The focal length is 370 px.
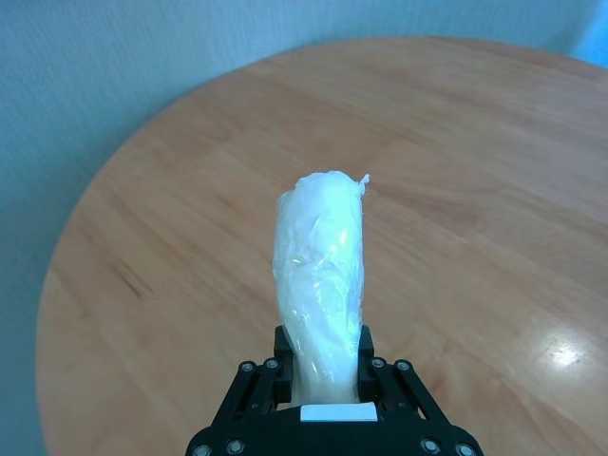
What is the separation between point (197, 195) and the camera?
1.102ft

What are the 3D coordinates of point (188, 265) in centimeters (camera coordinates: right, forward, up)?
(-8.5, 28.6, -2.6)

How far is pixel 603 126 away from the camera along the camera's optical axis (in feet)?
1.13

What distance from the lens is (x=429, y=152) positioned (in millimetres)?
343

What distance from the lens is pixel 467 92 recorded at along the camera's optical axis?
0.40 metres

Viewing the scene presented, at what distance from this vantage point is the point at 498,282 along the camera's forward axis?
0.25m

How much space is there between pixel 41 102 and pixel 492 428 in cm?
48.4

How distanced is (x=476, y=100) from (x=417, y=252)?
0.21 m

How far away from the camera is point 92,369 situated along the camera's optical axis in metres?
0.24

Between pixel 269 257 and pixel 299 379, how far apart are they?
0.14 m

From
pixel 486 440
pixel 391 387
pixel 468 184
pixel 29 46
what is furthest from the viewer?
pixel 29 46

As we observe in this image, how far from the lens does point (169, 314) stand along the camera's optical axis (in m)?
0.26

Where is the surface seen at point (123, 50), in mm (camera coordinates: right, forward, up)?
(-189, 397, 195)

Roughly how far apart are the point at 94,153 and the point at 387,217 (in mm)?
363

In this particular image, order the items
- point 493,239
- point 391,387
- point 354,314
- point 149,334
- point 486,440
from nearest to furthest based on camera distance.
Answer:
point 391,387
point 354,314
point 486,440
point 149,334
point 493,239

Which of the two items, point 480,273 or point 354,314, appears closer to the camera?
point 354,314

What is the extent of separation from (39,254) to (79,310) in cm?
29.8

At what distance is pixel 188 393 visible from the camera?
22.4 cm

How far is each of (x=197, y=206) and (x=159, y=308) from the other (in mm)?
99

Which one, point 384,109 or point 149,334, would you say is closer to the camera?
point 149,334

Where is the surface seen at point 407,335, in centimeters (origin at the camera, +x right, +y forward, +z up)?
(6.8, 23.6, -6.6)

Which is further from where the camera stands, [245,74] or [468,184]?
[245,74]

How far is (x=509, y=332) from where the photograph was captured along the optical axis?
0.23 metres
